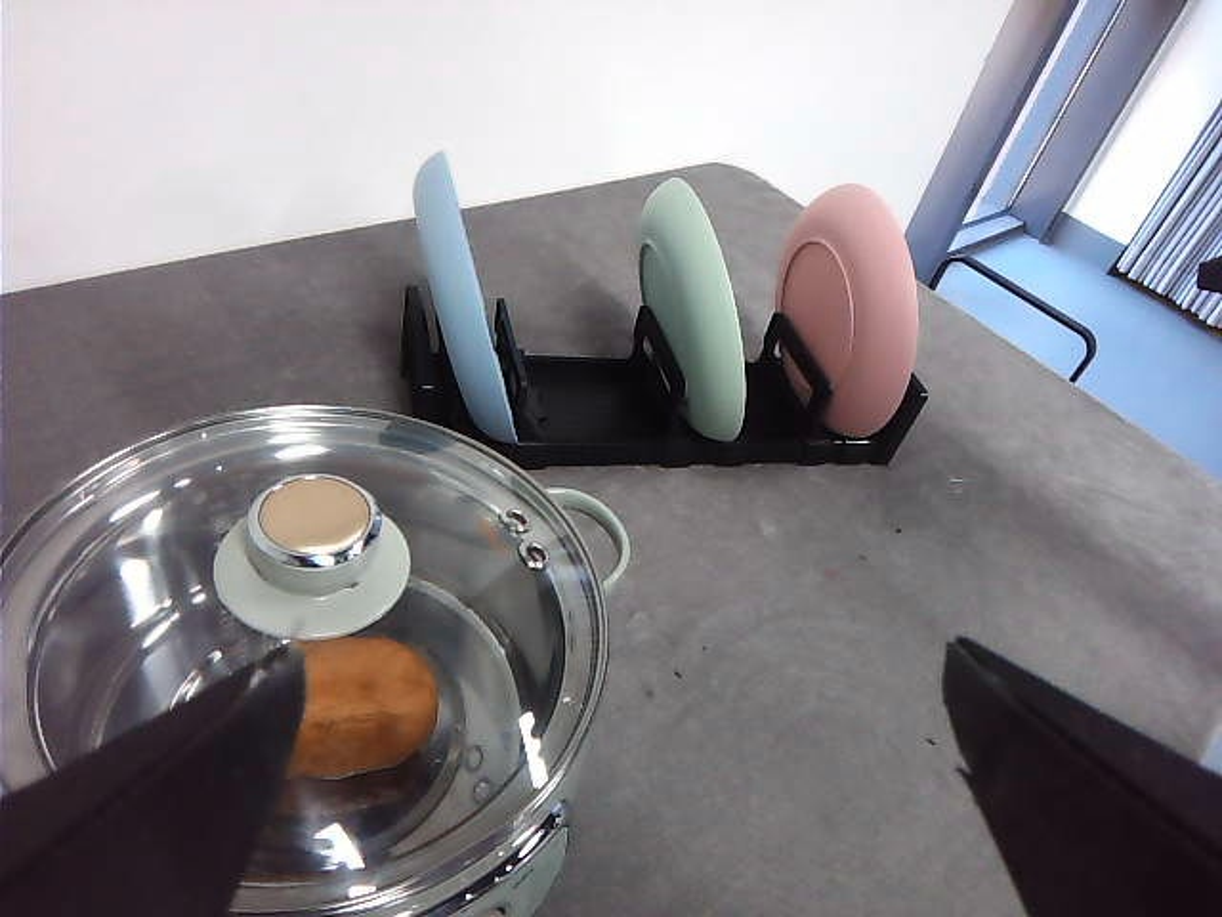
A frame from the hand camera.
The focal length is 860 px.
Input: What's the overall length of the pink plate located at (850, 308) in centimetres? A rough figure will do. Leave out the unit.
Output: 19
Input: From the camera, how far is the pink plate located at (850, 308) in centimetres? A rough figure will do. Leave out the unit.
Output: 64
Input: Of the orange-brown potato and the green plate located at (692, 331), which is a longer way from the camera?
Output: green plate
